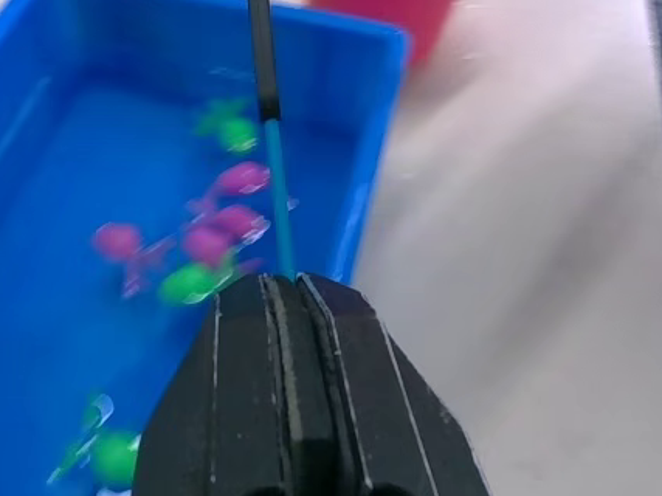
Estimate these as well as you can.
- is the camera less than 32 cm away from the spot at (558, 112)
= no
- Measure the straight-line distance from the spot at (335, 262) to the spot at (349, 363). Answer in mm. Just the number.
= 160
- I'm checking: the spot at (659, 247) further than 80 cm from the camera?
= no
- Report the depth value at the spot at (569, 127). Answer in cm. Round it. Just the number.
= 41
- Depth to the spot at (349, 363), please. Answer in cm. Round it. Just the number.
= 7
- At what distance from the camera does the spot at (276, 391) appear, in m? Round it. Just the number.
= 0.06
